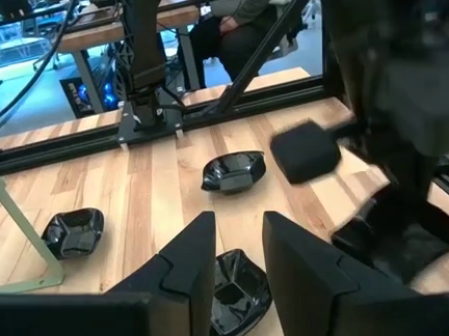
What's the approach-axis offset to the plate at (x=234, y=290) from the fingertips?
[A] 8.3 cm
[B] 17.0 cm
B
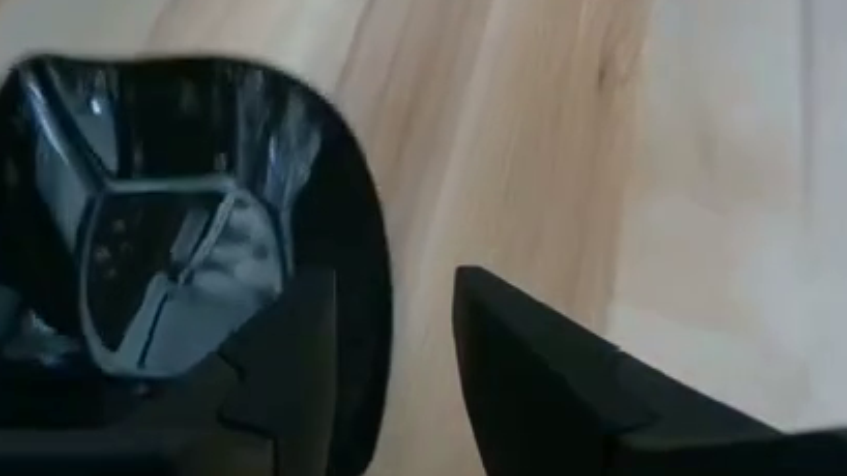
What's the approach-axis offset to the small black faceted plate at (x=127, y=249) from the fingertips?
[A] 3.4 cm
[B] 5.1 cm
A
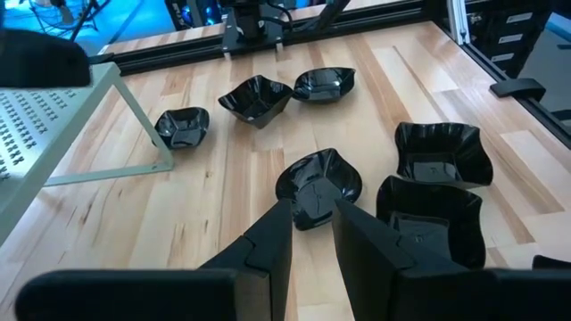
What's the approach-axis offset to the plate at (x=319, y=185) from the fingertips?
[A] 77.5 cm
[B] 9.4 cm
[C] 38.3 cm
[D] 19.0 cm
D
